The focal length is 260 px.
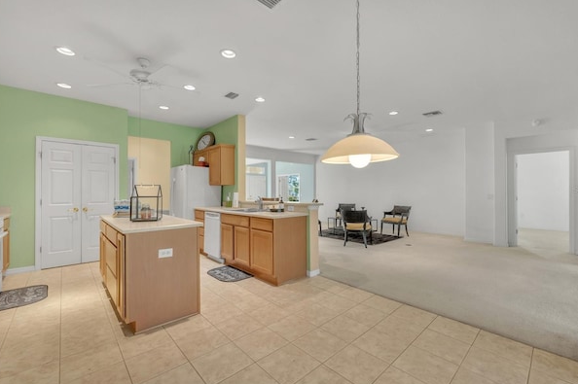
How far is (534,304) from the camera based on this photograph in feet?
9.01

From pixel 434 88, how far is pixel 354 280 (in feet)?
10.0

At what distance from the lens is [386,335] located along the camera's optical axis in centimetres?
221

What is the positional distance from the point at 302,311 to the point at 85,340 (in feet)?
6.16

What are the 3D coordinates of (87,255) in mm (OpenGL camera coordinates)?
(-3429, -1072, -4570)

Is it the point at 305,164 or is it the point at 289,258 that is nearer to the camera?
the point at 289,258

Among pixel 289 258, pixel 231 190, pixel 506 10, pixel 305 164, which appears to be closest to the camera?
pixel 506 10

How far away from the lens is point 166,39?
2.66m

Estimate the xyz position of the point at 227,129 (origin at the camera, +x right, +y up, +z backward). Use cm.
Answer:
(-129, 132, -553)

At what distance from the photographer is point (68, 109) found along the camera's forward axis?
14.4 ft

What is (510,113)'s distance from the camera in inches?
193

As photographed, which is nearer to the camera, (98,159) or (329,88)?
(329,88)

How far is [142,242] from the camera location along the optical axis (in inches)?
93.2

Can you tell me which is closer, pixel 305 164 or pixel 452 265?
pixel 452 265

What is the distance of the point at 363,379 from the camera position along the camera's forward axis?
1.70m

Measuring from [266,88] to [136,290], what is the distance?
9.97ft

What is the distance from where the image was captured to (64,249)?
4.38 metres

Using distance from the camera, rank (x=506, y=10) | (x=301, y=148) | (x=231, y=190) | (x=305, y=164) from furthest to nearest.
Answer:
(x=305, y=164), (x=301, y=148), (x=231, y=190), (x=506, y=10)

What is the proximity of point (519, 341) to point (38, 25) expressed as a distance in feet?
16.6

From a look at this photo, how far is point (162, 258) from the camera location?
2.48 meters

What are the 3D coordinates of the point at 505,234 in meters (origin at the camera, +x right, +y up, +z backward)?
(4.74, -0.93, -5.57)

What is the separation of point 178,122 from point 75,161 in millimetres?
2017

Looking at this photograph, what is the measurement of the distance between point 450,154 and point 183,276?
7.32 meters
